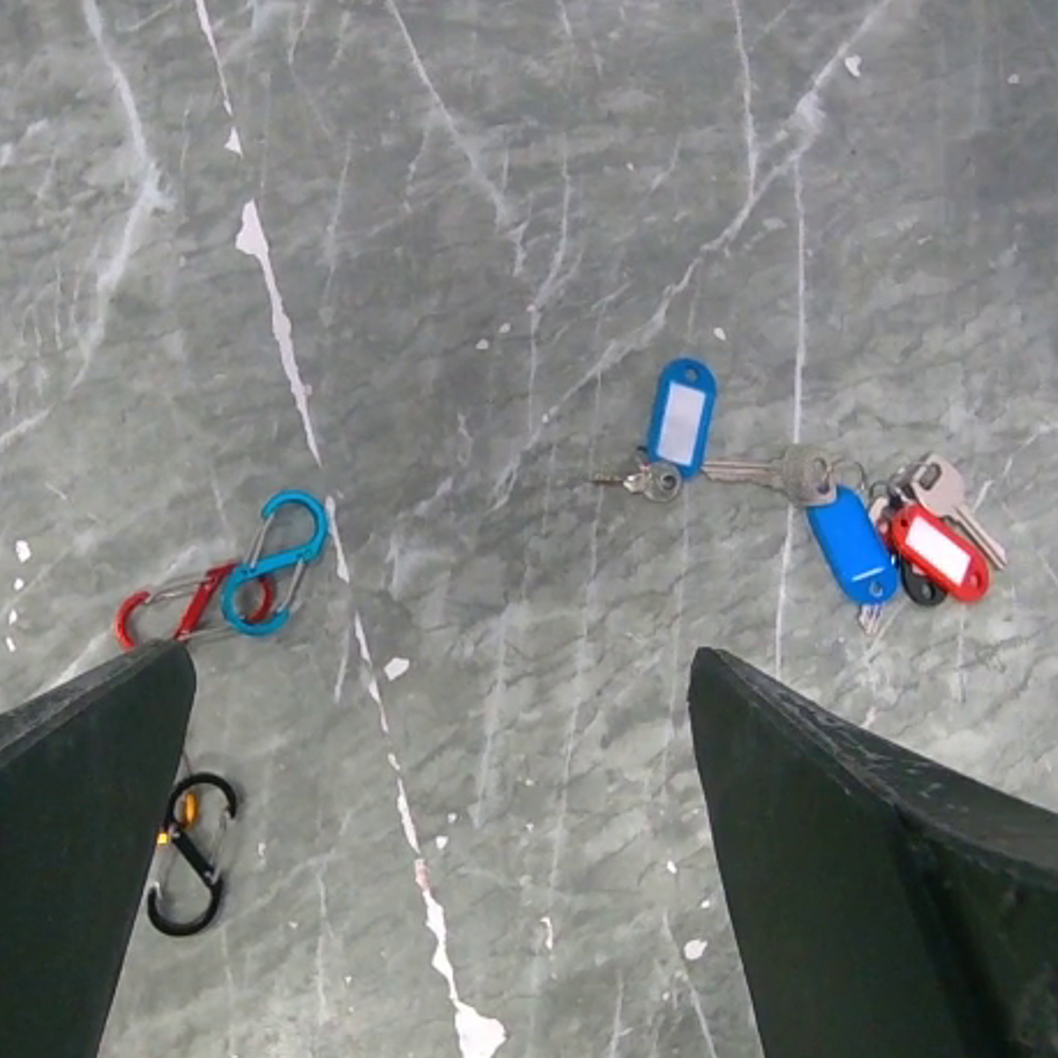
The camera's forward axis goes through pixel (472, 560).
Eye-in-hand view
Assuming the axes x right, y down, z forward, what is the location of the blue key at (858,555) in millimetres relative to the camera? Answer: (144, -2, 337)
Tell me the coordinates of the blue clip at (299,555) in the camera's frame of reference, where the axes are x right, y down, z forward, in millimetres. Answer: (-59, -2, 306)
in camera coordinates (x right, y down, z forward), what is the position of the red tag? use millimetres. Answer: (169, -9, 341)
